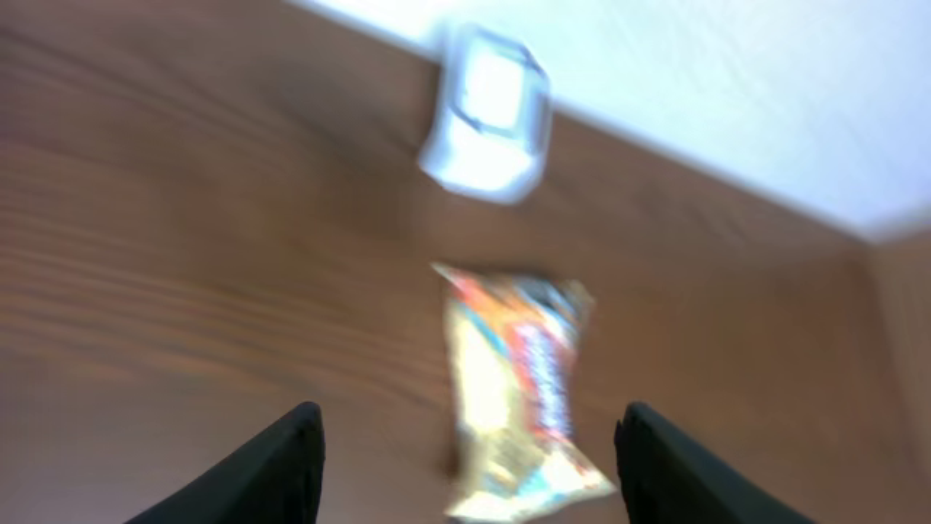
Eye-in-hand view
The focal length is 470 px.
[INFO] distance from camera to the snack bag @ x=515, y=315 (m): 0.40
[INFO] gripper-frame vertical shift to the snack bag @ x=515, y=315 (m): down: 0.14
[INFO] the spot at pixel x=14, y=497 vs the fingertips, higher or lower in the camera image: lower
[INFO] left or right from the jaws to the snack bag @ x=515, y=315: right
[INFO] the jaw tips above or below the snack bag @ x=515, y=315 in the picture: below
